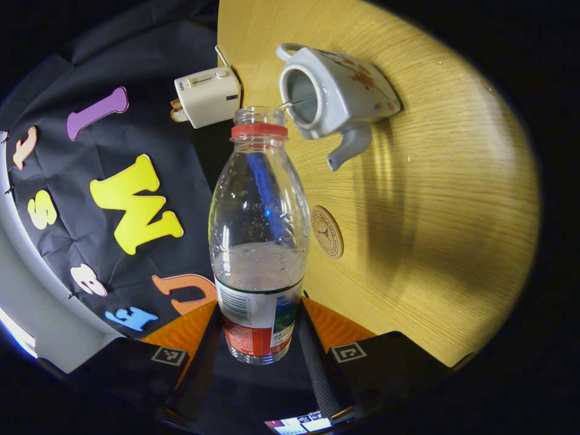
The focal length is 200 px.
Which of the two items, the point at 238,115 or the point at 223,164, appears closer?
the point at 238,115

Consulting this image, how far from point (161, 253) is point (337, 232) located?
0.624 m

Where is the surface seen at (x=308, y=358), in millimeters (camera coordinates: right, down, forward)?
(14, 86, 76)

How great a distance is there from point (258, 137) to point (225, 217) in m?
0.047

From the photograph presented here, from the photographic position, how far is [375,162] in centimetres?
17.8

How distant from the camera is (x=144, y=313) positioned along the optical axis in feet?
2.048

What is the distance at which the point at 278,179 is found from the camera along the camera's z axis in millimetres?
88

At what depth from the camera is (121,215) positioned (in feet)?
1.623

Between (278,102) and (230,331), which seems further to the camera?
(278,102)

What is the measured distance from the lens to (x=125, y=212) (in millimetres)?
495

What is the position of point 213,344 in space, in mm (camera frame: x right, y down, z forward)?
(-40, 82, 80)

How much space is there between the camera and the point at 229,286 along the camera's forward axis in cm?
8.9

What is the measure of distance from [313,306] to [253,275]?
2.34 inches

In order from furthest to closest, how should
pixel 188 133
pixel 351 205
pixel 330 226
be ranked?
pixel 188 133 > pixel 330 226 > pixel 351 205

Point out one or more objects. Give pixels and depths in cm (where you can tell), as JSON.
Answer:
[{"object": "clear water bottle", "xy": [258, 229]}, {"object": "round coaster", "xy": [327, 231], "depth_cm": 35.5}, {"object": "white flowered teapot", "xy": [337, 90], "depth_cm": 8.9}]

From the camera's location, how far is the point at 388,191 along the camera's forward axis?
0.594 ft

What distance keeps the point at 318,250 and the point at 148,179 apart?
1.887 feet

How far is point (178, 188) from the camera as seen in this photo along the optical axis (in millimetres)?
531
